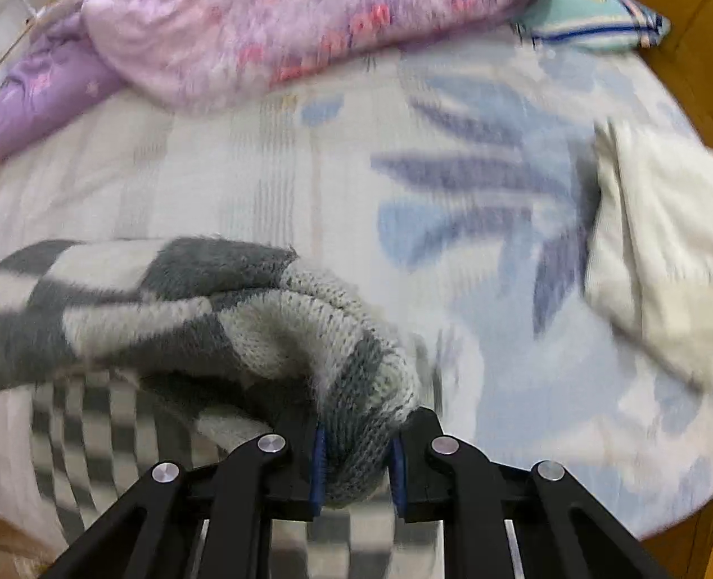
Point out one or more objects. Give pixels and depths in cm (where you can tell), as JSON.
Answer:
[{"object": "bed", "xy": [297, 190], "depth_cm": 41.1}, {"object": "folded white cloth", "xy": [673, 246]}, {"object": "teal pillow", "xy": [595, 11]}]

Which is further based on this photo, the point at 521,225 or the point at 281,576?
the point at 521,225

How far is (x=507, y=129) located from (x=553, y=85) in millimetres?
173

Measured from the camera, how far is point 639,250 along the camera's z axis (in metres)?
0.29

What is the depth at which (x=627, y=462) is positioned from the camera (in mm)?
282

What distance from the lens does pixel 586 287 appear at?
1.117ft

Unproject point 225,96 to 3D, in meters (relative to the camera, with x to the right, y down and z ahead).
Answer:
(-0.210, -0.309, 0.466)

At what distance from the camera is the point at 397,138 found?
1.425ft

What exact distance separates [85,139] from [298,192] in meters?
0.53

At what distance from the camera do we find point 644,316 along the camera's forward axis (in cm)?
28.7

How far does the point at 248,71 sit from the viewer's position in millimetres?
439

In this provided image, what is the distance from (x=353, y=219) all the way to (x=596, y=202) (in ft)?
1.11

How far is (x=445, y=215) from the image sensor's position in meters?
0.39

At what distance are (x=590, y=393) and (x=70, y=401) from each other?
657 mm

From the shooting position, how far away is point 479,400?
0.33 meters

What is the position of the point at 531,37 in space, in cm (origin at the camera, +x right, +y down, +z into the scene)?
(34.9, -50.2, 48.6)

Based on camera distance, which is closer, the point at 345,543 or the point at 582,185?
the point at 345,543

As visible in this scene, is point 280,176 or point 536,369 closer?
point 536,369
